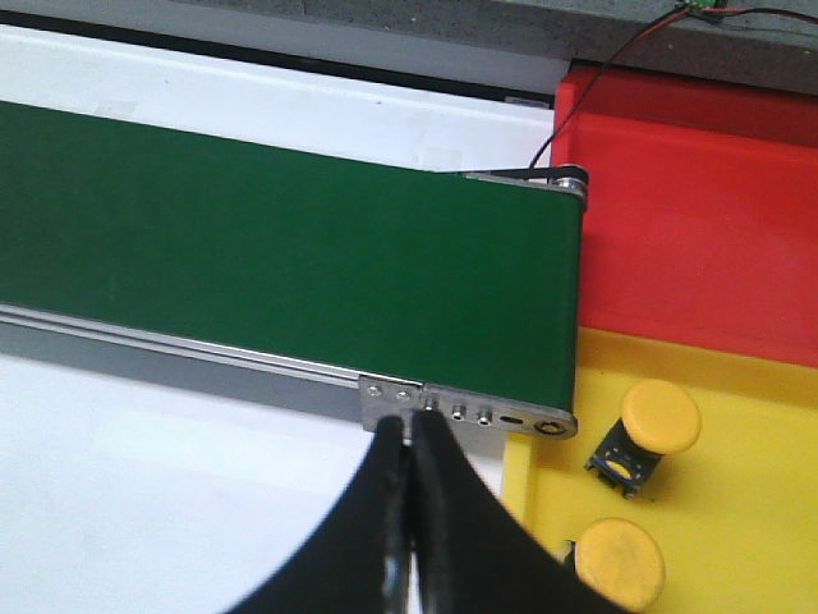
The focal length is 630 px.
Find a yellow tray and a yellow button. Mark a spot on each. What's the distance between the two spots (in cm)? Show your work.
Yellow tray: at (729, 508), depth ≈ 36.0 cm
Yellow button: at (660, 416), depth ≈ 30.8 cm
Difference in the image plane ≈ 8.6 cm
Depth difference = 36.0 - 30.8 = 5.2 cm
Total distance = √(difference in the image plane² + depth difference²) = √(8.6² + 5.2²) = 10.0 cm
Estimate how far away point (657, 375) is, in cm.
40.1
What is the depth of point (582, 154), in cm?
51.7
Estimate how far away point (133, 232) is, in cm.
37.3
